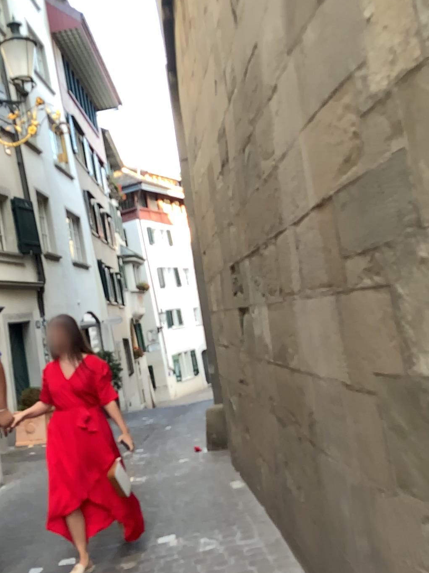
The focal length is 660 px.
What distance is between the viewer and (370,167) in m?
1.77

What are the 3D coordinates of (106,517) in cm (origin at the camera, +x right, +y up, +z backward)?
(-68, -143, -420)

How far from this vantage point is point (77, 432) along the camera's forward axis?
414 cm

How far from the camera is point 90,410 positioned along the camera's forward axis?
4180mm

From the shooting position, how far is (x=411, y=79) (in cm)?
149

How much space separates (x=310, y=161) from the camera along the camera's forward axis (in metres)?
2.28

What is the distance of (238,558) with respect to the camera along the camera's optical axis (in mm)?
3679

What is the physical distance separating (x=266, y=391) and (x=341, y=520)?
1355 mm

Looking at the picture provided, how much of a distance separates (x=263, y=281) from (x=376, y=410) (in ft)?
4.97

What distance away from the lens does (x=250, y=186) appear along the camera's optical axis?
346cm

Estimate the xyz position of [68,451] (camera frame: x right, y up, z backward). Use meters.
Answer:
(-0.91, -1.02, -4.14)

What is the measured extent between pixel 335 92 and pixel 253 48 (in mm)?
1095

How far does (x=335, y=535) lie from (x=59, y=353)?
2.26m

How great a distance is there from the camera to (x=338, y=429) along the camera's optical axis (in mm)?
2408

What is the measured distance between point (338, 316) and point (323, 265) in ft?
0.66

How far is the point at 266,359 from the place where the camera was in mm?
3670

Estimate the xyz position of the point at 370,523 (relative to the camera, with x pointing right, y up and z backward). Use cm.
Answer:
(48, -74, -216)
